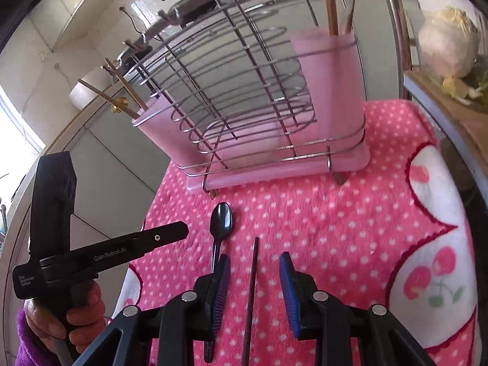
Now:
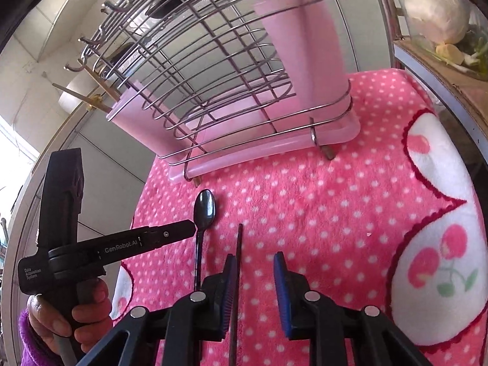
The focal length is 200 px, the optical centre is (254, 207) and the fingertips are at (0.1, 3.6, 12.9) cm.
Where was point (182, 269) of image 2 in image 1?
[196, 276]
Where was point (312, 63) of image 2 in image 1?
[336, 100]
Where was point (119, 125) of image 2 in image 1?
[144, 132]
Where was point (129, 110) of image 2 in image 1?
[157, 119]
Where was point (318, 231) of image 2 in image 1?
[328, 247]
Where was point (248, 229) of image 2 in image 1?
[264, 242]
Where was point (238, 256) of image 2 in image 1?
[254, 266]
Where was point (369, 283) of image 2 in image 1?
[370, 294]
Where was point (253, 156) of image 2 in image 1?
[271, 176]
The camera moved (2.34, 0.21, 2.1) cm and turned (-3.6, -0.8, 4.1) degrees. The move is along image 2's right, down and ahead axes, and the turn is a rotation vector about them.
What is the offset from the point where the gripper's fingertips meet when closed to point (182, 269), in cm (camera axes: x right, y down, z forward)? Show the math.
Match in image 1: (196, 276)
Lens distortion: too large to triangulate
Estimated depth ≈ 22.9 cm
Right of the camera ≈ -9.0 cm
Down from the camera ≈ 7.8 cm
From the fingertips = (right, down, depth) − fingertips = (-9.0, 7.8, 22.9) − (0.1, 3.6, 12.9) = (-9.1, 4.2, 10.0) cm
Between the fingers? no
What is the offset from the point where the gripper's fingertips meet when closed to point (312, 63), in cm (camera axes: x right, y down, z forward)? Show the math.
Match in image 1: (336, 100)
Lens distortion: too large to triangulate
Estimated depth ≈ 12.4 cm
Right of the camera ≈ 4.6 cm
Down from the camera ≈ -11.5 cm
From the fingertips = (right, down, depth) − fingertips = (4.6, -11.5, 12.4) − (0.1, 3.6, 12.9) = (4.5, -15.1, -0.5) cm
Between the fingers? no
